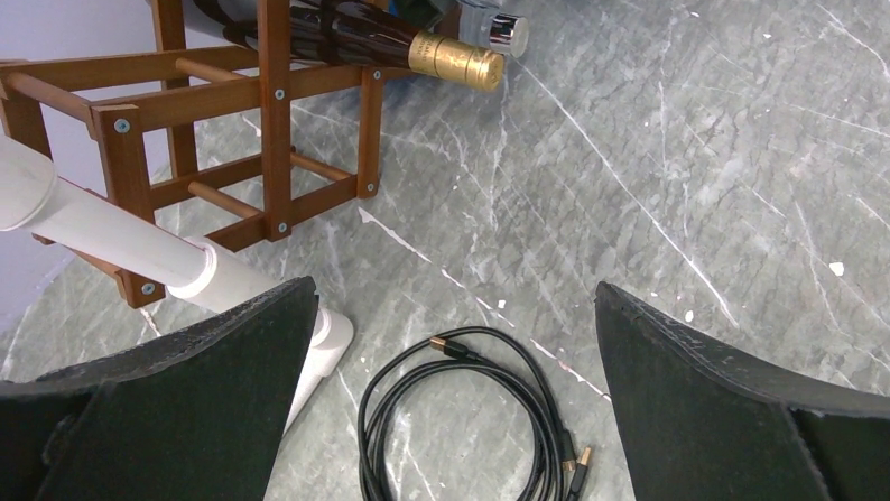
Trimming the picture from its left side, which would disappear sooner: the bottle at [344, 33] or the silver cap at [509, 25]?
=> the bottle
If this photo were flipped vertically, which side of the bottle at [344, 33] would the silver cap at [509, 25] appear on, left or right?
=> right
